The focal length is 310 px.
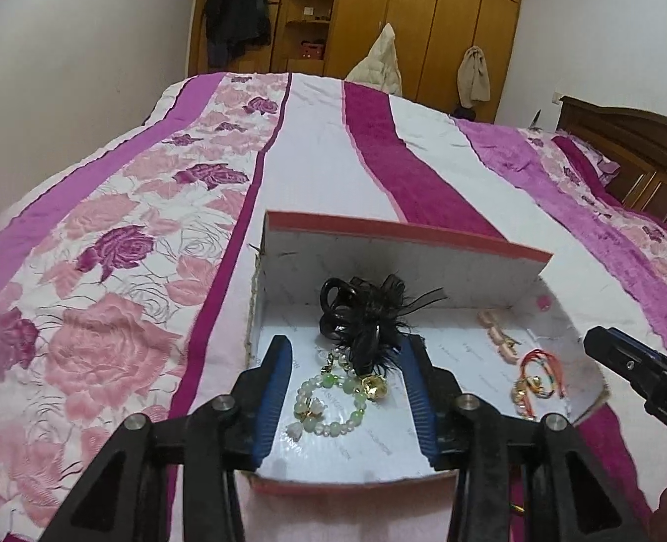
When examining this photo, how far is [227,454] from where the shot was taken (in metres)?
0.064

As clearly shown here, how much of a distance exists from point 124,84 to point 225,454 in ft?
7.927

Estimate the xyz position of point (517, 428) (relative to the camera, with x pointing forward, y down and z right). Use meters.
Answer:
(0.066, 0.045, 0.052)

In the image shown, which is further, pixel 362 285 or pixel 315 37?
pixel 315 37

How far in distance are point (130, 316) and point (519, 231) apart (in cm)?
57.1

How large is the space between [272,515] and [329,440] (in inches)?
2.39

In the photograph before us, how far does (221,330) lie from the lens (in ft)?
0.707

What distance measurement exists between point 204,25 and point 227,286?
3.205 metres

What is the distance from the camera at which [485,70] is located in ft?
6.366

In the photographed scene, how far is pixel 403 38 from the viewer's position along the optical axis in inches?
73.28

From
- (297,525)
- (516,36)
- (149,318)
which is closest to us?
(297,525)

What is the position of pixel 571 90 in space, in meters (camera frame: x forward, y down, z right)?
(1.307, -1.227, 1.604)

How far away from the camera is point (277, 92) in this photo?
2.978 feet

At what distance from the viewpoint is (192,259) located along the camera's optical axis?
26.5 centimetres

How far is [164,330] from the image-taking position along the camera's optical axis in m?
0.200

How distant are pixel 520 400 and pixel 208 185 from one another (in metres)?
0.442

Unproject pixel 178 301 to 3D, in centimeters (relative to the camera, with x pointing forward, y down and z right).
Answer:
(22.3, 2.5, -12.5)

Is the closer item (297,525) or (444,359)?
(297,525)

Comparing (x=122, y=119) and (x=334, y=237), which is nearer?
(x=334, y=237)

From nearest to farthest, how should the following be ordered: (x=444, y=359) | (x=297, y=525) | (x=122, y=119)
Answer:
1. (x=297, y=525)
2. (x=444, y=359)
3. (x=122, y=119)

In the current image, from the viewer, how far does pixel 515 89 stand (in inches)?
75.08

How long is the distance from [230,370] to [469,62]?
2.770 metres

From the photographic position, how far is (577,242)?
500 mm
